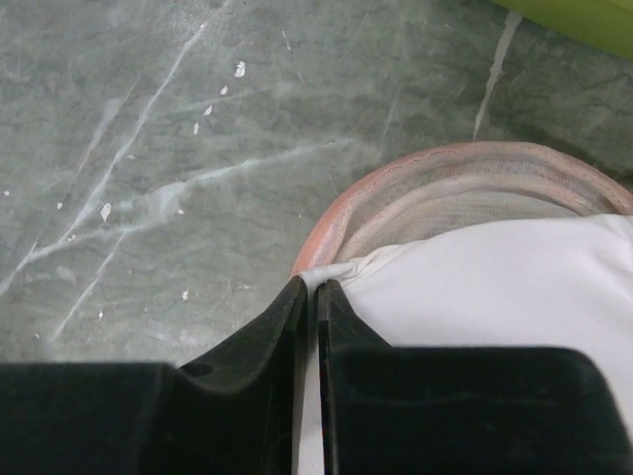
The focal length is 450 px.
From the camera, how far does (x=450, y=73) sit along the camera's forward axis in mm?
183

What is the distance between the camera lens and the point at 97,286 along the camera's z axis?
195 mm

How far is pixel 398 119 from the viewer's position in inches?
7.28

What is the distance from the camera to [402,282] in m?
0.16

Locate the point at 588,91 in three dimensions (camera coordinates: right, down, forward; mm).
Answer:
(114, -61, 181)

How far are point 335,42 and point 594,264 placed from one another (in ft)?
0.43

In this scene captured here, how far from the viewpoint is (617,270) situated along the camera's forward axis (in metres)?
0.15

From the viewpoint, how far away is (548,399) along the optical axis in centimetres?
3.1

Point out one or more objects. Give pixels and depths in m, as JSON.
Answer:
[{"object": "laundry bag", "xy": [465, 187], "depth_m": 0.170}, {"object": "bra", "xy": [547, 319], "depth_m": 0.157}]

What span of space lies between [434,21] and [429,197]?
0.07m

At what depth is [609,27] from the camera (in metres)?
0.14

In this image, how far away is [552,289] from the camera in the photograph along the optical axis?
0.16 meters

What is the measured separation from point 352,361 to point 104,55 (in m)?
0.20

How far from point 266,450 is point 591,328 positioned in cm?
14.1

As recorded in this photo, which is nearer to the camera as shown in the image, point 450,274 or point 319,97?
point 450,274

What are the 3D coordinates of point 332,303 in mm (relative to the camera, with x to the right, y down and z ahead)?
(4, 17, 115)

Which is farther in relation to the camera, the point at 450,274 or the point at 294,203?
the point at 294,203

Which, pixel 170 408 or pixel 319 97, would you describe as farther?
pixel 319 97
